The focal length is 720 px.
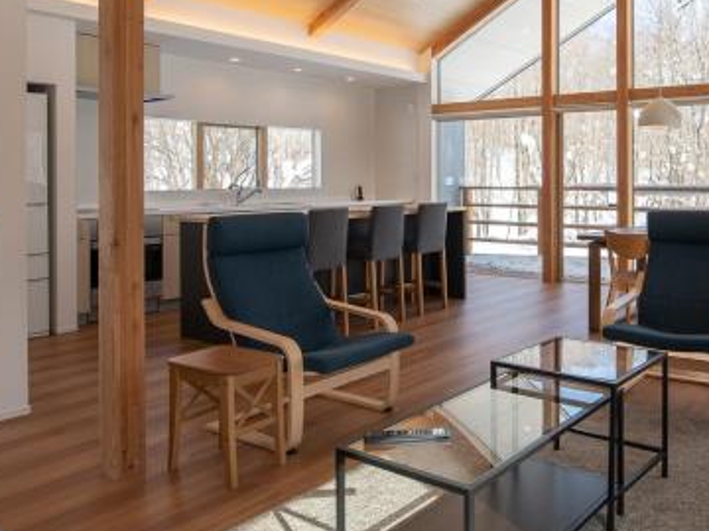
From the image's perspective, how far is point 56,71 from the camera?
6.05 meters

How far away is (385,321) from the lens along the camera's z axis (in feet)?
13.0

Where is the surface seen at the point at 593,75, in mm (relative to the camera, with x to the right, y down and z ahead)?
(2781, -2206, 7836)

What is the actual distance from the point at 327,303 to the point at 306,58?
4.82 m

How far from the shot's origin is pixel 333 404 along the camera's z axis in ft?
13.6

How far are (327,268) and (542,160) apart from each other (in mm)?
3826

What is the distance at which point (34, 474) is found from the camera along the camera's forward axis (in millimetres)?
3452

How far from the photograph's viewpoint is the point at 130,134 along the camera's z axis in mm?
3320

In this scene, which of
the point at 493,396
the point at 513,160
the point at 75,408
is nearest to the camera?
the point at 493,396

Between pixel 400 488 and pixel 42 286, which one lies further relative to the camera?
pixel 42 286

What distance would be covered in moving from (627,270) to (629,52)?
3.09 meters

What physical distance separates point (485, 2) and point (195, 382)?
6.99 metres

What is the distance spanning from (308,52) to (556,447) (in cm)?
599

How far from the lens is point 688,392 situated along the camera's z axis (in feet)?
13.1

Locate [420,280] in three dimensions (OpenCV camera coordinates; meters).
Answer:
(0.62, 0.11, 6.47)

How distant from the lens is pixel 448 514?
8.13 feet

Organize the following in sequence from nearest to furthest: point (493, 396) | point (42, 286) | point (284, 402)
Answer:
1. point (493, 396)
2. point (284, 402)
3. point (42, 286)

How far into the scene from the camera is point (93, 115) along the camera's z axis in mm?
7312

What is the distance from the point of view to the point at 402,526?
2463mm

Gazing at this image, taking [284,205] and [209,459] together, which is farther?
[284,205]

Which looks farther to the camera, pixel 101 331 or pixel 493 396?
pixel 101 331

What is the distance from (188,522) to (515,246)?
275 inches

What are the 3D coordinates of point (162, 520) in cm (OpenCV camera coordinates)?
(-65, 90, 293)
